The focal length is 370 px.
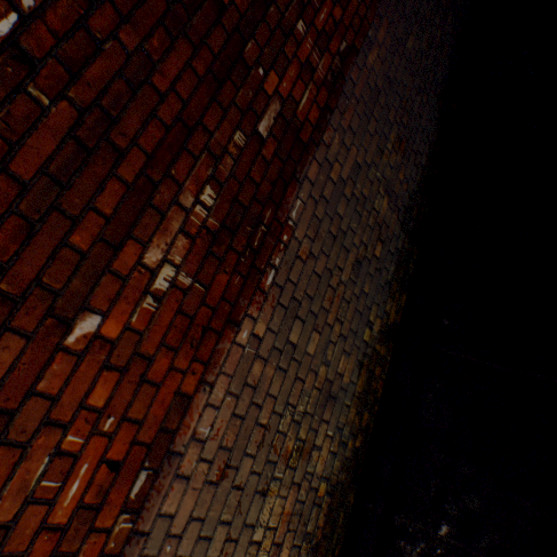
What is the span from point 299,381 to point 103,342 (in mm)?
1220

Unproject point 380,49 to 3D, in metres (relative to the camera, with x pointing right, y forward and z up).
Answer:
(0.82, 2.82, 1.85)

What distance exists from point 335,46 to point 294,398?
2.32 metres

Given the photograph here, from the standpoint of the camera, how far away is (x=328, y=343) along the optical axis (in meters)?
2.46

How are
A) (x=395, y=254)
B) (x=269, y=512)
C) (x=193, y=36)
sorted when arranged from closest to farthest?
(x=193, y=36), (x=269, y=512), (x=395, y=254)

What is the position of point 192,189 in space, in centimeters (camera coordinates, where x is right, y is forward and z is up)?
(-39, 165, 41)

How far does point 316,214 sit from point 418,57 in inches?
87.1

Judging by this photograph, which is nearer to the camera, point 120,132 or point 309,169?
point 120,132

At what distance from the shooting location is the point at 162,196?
1534 millimetres

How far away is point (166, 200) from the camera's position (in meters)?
1.55

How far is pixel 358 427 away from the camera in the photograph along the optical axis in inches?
107

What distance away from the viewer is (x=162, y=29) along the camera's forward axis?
1416 mm

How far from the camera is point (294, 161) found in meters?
2.15

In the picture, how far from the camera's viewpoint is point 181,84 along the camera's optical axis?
153cm

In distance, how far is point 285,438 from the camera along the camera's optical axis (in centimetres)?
219

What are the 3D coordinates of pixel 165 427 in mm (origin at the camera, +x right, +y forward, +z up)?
(-488, 1639, -635)

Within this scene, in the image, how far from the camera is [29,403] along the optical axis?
1242 mm

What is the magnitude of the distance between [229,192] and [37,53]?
3.03 feet

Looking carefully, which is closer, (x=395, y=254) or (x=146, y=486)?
(x=146, y=486)

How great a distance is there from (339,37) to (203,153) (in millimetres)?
1531

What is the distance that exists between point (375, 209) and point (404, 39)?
165 centimetres

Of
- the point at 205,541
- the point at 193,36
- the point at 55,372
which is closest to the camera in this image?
the point at 55,372
